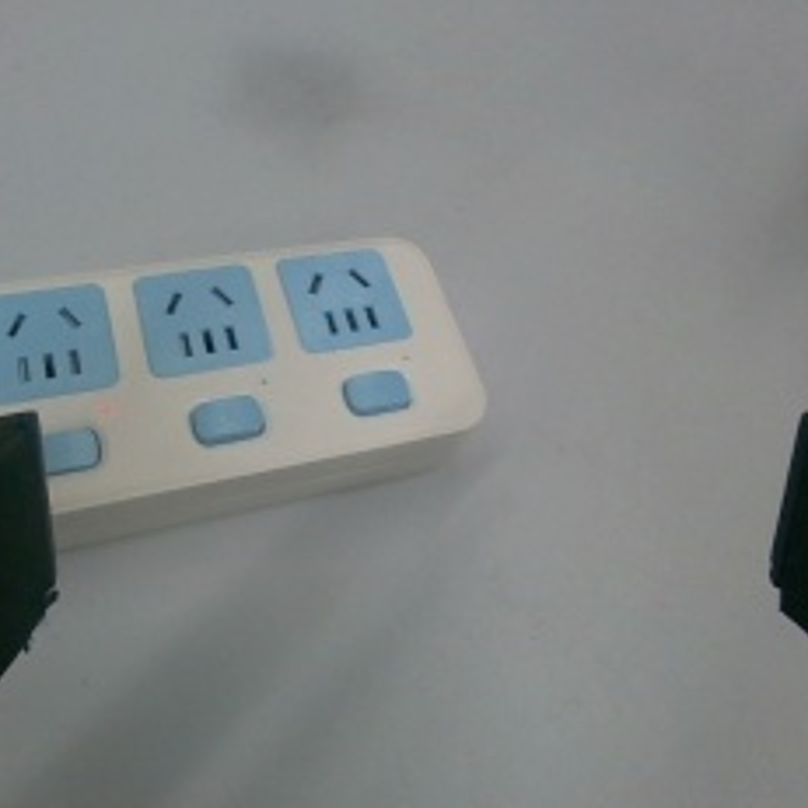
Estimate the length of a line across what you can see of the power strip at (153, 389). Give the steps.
True size ≈ 7.1 cm
Endpoints: (139, 271), (170, 521)
Size in pixels = √((170 - 139)² + (521 - 271)²) = 252 px
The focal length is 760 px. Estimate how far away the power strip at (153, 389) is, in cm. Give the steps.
Distance from the camera = focal length × true size / size in pixels = 760 × 7.1 / 252 = 21.4 cm
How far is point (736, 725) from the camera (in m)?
0.214
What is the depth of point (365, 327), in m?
0.222
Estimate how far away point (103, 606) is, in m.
0.200
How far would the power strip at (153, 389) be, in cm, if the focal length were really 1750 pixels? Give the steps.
Distance from the camera = focal length × true size / size in pixels = 1750 × 7.1 / 252 = 49.3 cm
